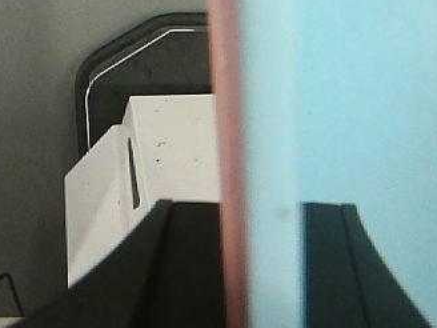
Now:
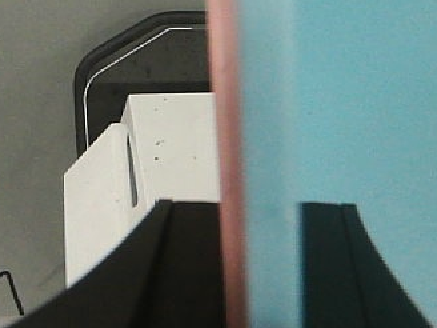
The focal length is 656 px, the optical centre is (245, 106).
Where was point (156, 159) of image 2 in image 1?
[157, 160]
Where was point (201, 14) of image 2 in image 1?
[203, 15]
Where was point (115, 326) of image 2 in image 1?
on the gripper
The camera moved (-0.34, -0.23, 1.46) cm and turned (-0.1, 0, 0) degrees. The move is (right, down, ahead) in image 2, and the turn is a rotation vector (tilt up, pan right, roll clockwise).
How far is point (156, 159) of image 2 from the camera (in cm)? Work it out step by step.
In image 1: (157, 160)
Lens distortion: small
Without the rotation = (157, 160) rotated by (0.1, 0, 0) degrees = (157, 159)
Parallax in x = 157 - 156 = 1 px, too small to triangulate
Estimated depth ≈ 83.3 cm
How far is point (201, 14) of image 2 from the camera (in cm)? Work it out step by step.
In image 1: (203, 15)
Lens distortion: small
Without the rotation = (203, 15) rotated by (0.1, 0, 0) degrees = (203, 14)
Parallax in x = 203 - 201 = 2 px, too small to triangulate
Estimated depth ≈ 111.7 cm
